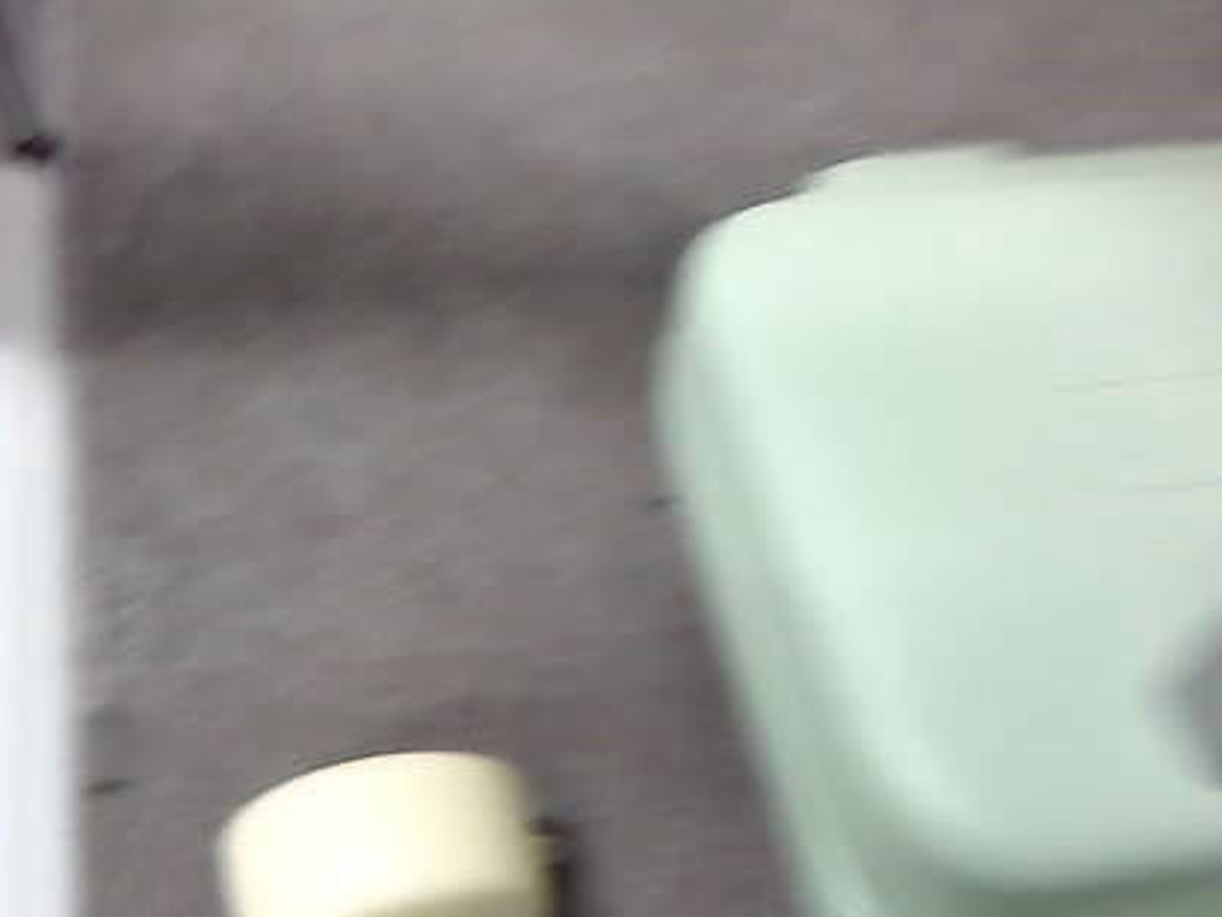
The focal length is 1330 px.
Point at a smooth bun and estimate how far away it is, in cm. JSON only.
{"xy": [389, 868], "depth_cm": 25.1}
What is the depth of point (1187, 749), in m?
0.211
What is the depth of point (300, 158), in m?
0.417
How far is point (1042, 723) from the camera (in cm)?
21.5
